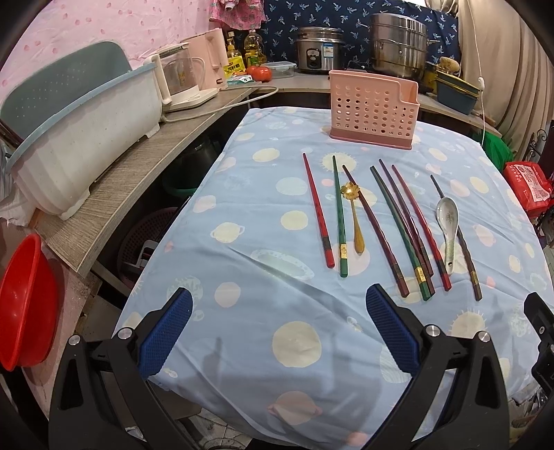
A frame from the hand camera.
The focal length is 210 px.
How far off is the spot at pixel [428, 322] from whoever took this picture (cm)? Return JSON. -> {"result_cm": 16.3}
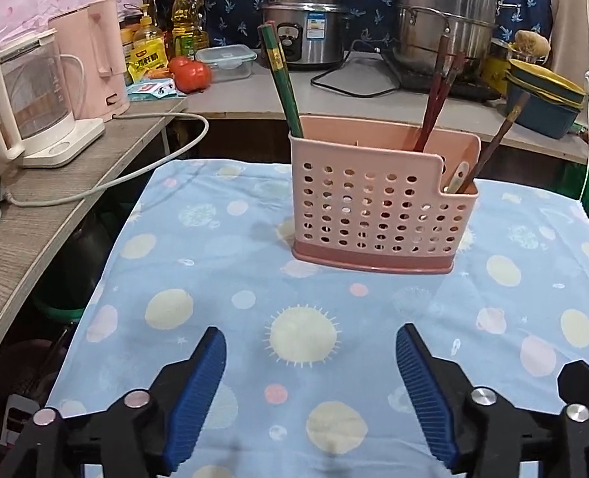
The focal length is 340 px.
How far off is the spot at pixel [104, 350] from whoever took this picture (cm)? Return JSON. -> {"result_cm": 29.3}
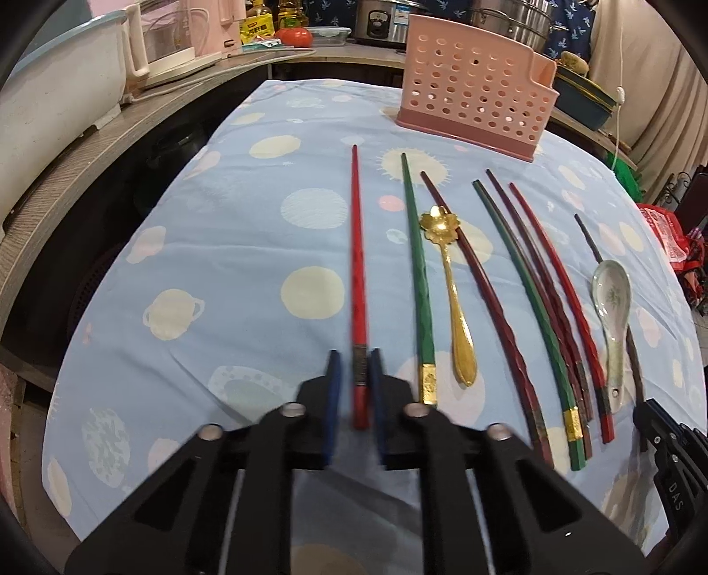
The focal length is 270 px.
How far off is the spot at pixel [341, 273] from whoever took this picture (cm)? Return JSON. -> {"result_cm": 15.8}
